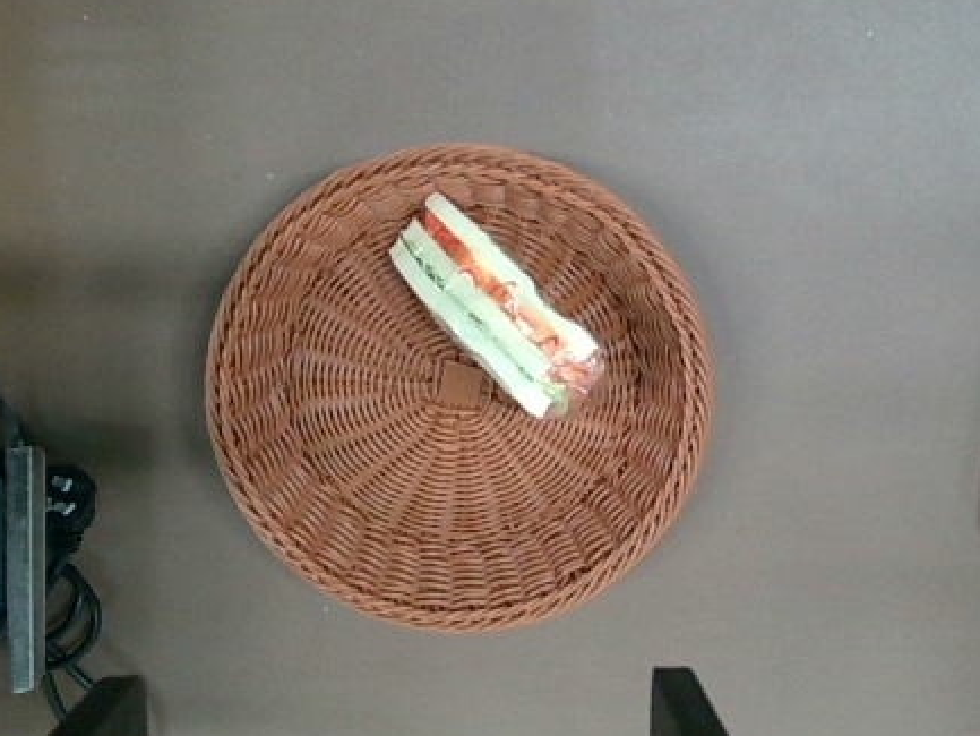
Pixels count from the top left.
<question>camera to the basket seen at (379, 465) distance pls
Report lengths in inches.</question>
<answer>Its depth is about 22.3 inches.</answer>
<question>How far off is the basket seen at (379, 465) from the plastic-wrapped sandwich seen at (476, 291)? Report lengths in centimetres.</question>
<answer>Approximately 16.0 centimetres.</answer>
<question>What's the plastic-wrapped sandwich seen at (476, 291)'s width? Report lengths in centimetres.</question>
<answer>Around 4.9 centimetres, I'd say.</answer>
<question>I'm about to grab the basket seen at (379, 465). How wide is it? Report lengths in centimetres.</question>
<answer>I'd estimate 29.4 centimetres.</answer>
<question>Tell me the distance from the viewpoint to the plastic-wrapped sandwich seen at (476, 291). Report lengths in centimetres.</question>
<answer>I'd estimate 46.8 centimetres.</answer>
